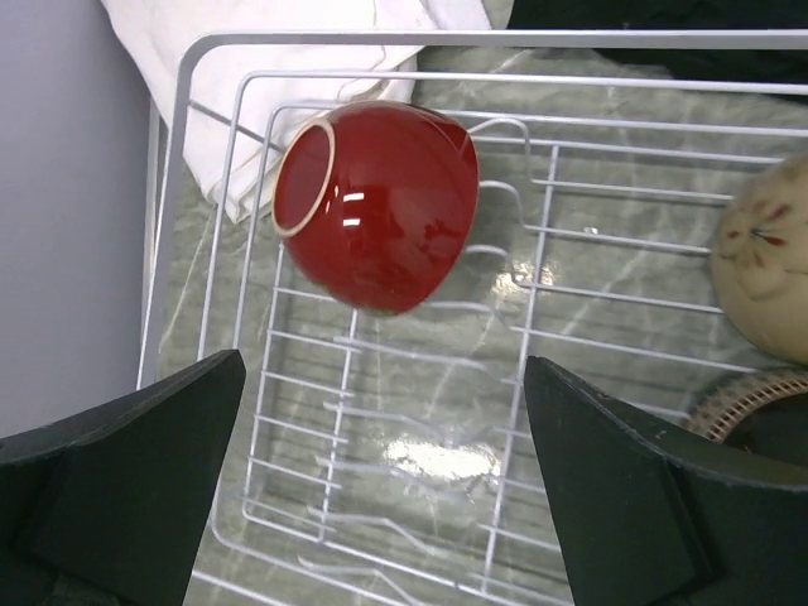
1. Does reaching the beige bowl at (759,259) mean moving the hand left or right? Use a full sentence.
To line up with the beige bowl at (759,259), the gripper must shift right.
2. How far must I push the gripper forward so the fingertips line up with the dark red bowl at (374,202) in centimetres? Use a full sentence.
The along-axis distance from the fingertips to the dark red bowl at (374,202) works out to 9.4 centimeters.
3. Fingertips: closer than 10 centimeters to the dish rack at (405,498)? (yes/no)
No
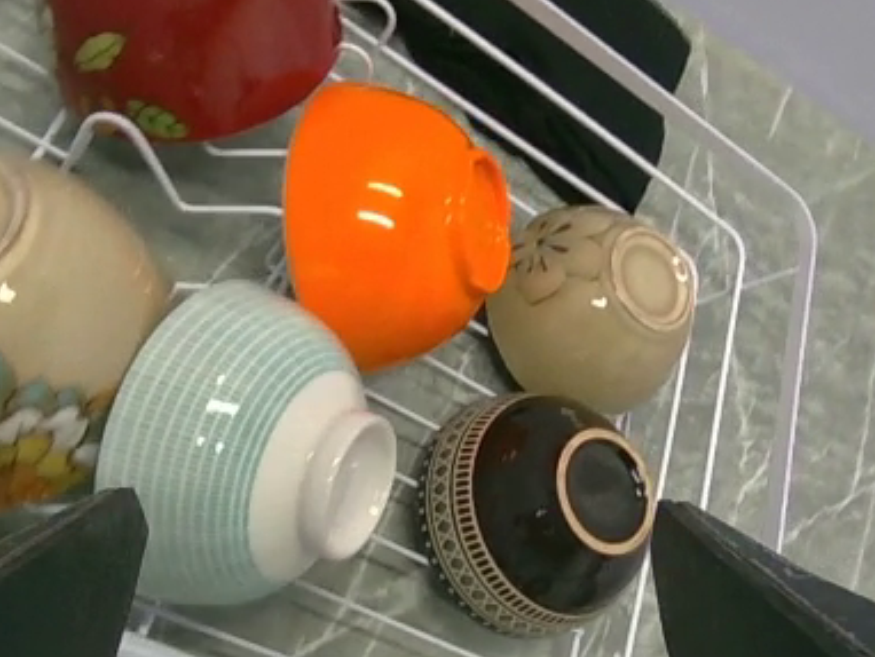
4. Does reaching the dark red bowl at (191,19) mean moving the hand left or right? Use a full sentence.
To line up with the dark red bowl at (191,19), the gripper must shift left.
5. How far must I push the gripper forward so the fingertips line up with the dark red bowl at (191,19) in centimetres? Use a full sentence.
The along-axis distance from the fingertips to the dark red bowl at (191,19) works out to 20.8 centimeters.
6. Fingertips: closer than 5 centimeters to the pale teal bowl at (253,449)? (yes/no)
No
